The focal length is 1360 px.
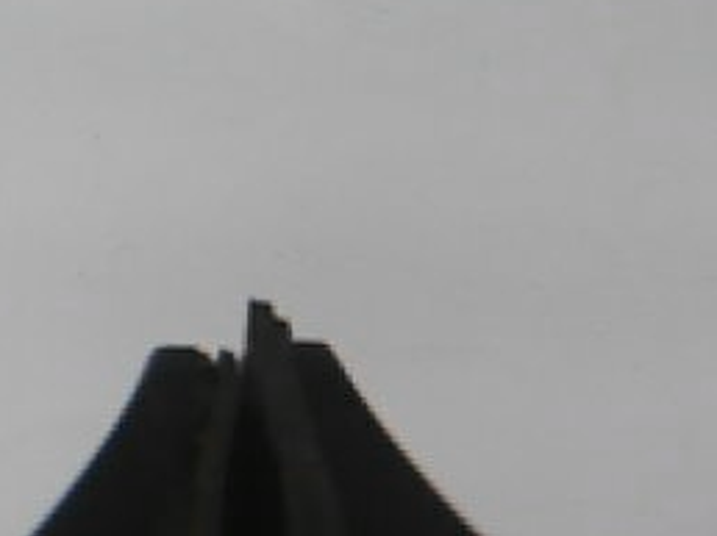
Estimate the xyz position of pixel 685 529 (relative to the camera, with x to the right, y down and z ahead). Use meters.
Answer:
(0.081, 0.064, 0.360)

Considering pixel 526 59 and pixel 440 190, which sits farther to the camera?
pixel 526 59

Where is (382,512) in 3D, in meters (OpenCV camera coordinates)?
(0.001, 0.016, 0.093)

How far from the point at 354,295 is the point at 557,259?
0.203 ft

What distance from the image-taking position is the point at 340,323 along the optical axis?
0.385m

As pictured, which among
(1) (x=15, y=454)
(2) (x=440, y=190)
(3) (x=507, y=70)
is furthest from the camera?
(3) (x=507, y=70)

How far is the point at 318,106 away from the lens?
432mm

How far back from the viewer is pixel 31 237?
390 mm

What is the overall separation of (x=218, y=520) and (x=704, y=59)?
400mm

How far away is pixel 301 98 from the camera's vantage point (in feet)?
1.424

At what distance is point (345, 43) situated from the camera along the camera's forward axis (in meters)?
0.450

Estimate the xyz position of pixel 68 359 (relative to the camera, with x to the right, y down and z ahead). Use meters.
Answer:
(-0.078, 0.025, 0.368)

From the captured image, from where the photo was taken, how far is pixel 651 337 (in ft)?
1.290

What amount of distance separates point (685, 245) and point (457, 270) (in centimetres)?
6.9

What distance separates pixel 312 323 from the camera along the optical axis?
0.384 meters

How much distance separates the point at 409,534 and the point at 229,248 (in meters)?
0.309

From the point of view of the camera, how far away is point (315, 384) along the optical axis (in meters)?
0.116

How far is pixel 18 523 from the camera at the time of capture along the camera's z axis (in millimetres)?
339

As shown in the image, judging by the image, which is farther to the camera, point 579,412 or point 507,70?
point 507,70

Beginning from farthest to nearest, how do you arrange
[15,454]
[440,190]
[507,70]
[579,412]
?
[507,70] → [440,190] → [579,412] → [15,454]

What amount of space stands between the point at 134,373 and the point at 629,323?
0.456ft

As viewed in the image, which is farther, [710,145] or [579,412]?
[710,145]

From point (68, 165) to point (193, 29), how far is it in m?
0.071
